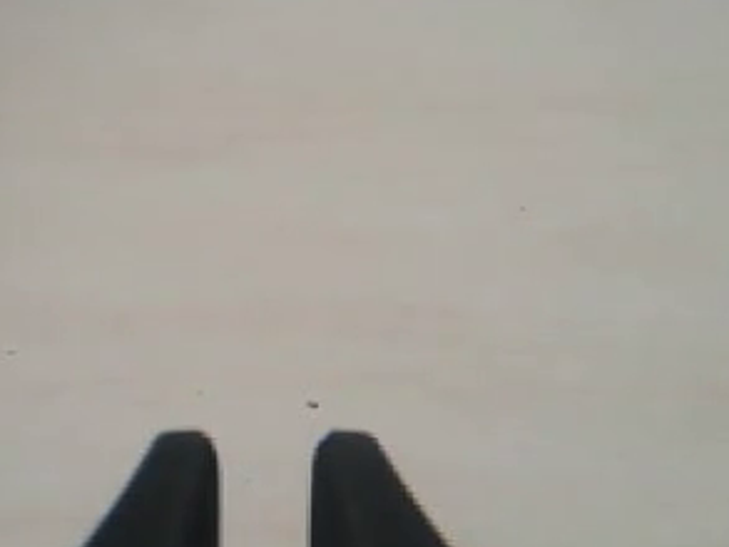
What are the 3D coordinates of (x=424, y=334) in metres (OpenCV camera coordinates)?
(0.019, 0.020, 0.407)

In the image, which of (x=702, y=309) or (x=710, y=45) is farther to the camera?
(x=710, y=45)

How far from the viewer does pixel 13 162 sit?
483 millimetres

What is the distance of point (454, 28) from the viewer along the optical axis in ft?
1.926

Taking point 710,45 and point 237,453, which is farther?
point 710,45

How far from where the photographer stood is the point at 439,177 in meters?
0.482

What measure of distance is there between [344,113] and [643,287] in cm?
15.5

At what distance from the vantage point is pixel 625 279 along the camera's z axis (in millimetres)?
434

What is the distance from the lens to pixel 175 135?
50.3cm

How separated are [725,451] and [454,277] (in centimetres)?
10.7

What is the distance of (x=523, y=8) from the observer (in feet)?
1.987

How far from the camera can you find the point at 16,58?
0.554m

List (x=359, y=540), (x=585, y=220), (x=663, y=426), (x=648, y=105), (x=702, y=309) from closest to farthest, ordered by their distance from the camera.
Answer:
(x=359, y=540), (x=663, y=426), (x=702, y=309), (x=585, y=220), (x=648, y=105)

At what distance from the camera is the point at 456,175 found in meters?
0.484

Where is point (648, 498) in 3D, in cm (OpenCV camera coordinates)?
(7.8, 6.2, 35.5)

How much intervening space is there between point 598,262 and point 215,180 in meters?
0.148

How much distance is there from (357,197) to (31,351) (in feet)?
0.464

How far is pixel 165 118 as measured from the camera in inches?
20.23

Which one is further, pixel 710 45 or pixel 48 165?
pixel 710 45

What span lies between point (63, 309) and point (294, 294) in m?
0.079

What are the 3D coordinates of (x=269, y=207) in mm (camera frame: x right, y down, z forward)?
(-36, -25, 462)

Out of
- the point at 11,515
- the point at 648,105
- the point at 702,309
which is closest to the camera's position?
the point at 11,515

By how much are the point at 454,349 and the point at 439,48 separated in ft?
0.698
